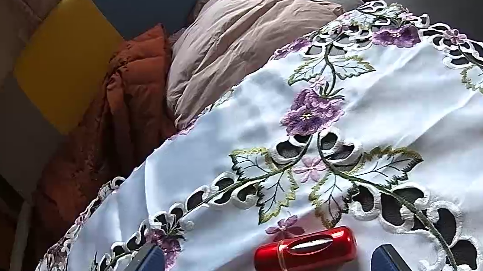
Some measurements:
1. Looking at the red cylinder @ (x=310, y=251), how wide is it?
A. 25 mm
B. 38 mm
A.
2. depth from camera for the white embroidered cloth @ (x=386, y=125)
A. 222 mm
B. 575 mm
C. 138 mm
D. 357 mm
A.
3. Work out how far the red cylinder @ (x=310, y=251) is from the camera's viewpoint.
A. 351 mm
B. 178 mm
B.
